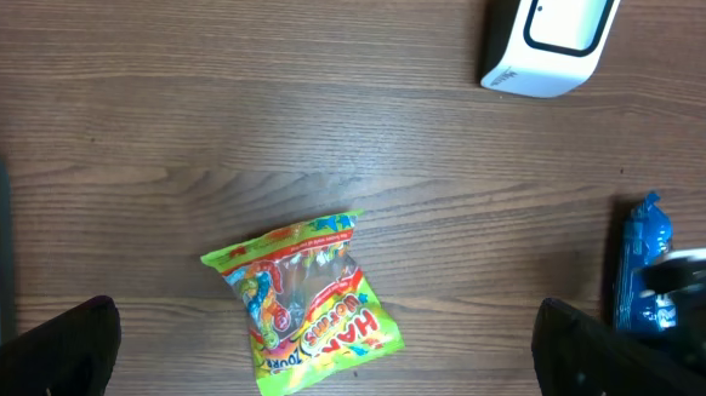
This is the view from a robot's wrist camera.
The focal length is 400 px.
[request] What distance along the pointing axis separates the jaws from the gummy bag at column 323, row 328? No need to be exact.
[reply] 18 cm
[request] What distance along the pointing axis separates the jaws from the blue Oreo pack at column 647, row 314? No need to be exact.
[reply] 22 cm
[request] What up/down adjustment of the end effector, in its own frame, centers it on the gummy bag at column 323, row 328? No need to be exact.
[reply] down by 20 cm
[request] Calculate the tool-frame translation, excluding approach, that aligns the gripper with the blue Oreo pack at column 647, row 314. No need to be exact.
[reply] right by 32 cm and down by 21 cm
